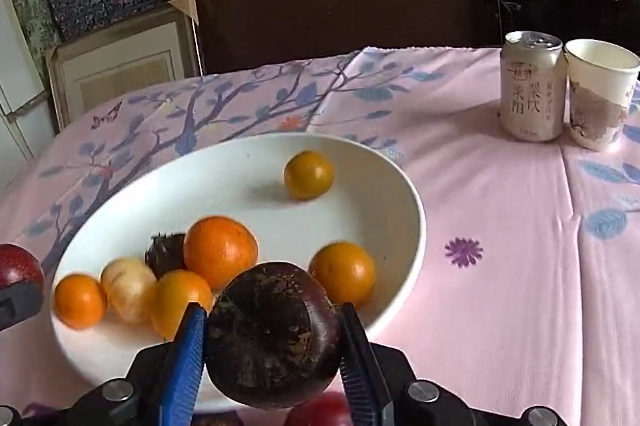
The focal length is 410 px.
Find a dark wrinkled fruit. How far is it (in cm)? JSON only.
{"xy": [270, 333], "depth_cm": 10.3}
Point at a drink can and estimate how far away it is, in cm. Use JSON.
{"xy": [533, 87], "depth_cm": 28.1}
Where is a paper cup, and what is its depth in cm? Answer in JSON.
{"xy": [599, 94], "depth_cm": 24.2}
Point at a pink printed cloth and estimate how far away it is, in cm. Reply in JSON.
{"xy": [603, 290], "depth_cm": 18.2}
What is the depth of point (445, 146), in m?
0.338
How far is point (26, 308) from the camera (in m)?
0.167
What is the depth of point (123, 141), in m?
0.525
